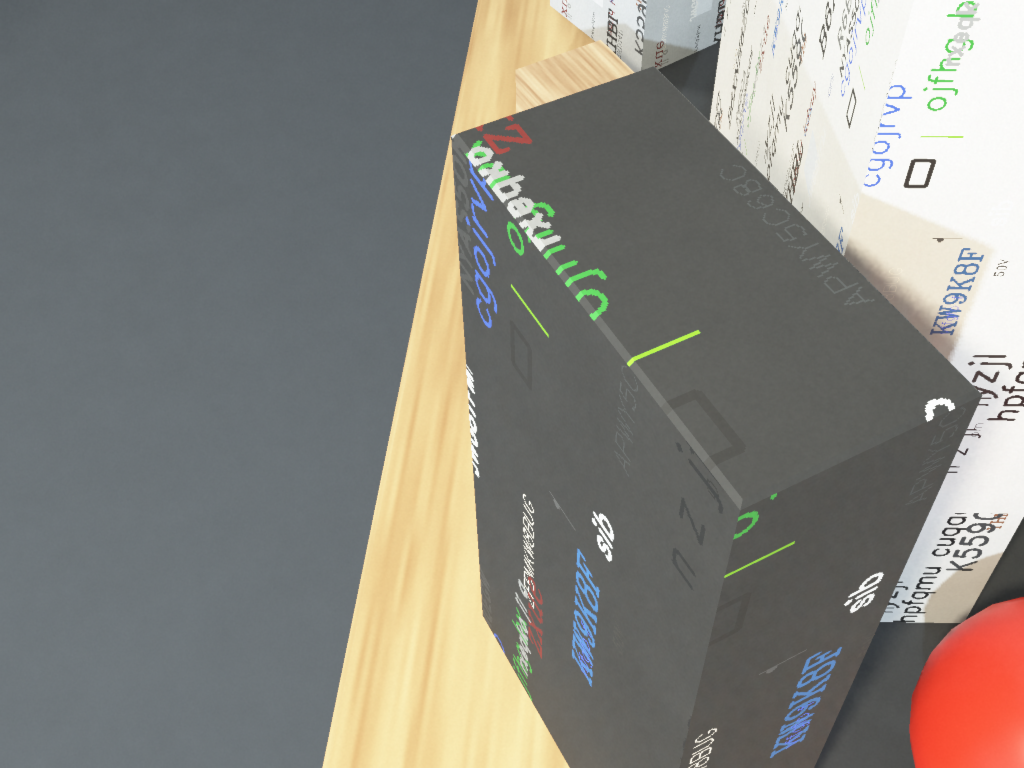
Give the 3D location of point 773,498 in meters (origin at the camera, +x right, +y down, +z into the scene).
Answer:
(0.032, 0.014, 0.150)

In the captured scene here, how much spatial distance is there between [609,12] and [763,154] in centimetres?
18.3

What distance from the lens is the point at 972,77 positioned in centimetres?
18.3

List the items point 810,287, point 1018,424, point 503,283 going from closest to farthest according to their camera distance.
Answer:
1. point 810,287
2. point 503,283
3. point 1018,424

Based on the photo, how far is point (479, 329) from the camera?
0.722 ft

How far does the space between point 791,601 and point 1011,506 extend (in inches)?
4.52

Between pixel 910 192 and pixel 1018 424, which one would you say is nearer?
pixel 910 192

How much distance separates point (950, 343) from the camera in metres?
0.229

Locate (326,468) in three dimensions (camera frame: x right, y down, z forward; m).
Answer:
(-0.220, 0.100, 1.444)

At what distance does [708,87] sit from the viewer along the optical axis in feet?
1.489

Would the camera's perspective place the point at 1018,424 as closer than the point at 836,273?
No

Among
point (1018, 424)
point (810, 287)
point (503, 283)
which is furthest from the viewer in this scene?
point (1018, 424)

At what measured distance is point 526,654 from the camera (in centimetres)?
28.5

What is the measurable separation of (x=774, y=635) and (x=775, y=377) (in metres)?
0.047

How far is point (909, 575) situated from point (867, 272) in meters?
0.108

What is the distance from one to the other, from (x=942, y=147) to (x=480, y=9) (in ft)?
1.070

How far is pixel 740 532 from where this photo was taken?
15.3 cm

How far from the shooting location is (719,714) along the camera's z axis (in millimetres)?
200

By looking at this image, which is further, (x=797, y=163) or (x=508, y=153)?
(x=797, y=163)

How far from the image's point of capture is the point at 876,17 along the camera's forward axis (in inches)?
7.59

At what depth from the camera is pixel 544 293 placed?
0.597 ft

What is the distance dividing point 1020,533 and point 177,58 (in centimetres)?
185.6

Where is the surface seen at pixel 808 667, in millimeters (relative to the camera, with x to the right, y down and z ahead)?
(50, 48, 205)
